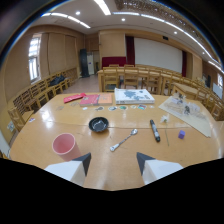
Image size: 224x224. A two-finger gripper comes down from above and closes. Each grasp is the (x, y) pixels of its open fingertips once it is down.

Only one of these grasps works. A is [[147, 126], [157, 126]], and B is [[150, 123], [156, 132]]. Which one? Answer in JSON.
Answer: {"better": "A", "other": "too_narrow"}

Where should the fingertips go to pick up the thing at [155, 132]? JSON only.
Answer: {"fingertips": [[148, 127], [159, 133]]}

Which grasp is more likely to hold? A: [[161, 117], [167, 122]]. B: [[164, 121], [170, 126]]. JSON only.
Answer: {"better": "A", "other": "finger_hits_object"}

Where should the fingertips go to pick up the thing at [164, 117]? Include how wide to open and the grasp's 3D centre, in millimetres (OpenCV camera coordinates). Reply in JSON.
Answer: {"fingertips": [[158, 119], [169, 121]], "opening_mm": 68, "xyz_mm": [290, 45, 422]}

